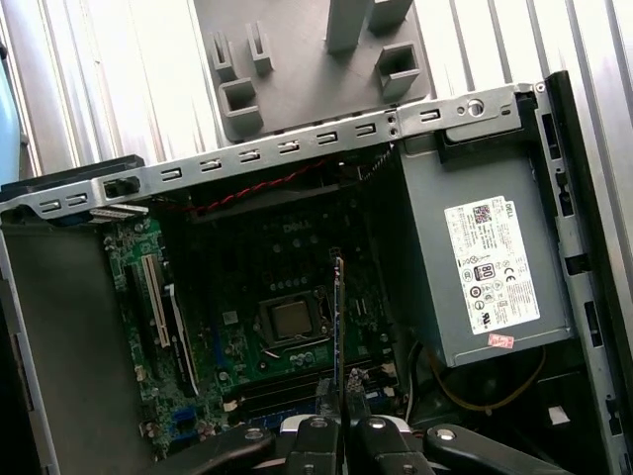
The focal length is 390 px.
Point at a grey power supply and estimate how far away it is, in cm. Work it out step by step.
Location: (485, 257)
Opposite edges: (449, 161), (491, 356)
Size in the image = sqrt((491 - 449)**2 + (356 - 161)**2) = 199 px
Real size ~ 11.9 cm
Distance from the camera = focal length * real size / size in the image = 390 * 11.9 / 199 = 23.3 cm
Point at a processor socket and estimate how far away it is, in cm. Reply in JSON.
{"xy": [289, 319], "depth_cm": 36.8}
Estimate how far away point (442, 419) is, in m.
0.381
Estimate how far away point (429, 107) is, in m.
0.219
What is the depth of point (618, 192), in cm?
39.6
